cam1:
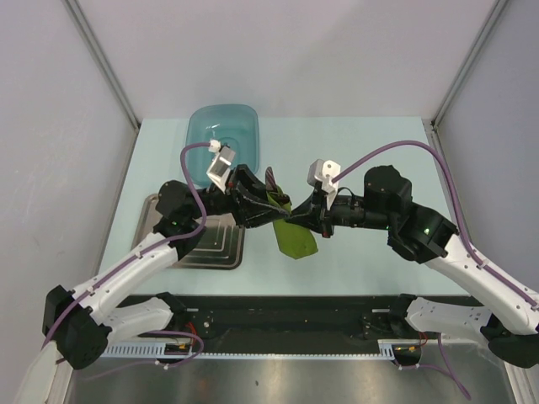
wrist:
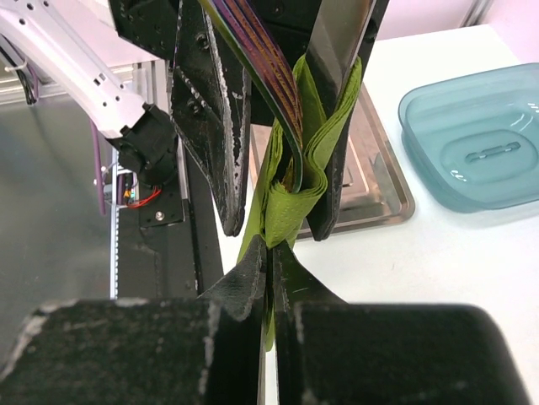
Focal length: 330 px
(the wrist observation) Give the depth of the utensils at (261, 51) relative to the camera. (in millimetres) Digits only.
89
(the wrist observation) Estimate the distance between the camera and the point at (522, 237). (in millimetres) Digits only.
519
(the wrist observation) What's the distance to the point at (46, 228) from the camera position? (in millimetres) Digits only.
544
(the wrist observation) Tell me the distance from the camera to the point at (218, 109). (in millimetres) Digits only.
124
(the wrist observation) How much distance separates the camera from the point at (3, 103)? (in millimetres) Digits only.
686
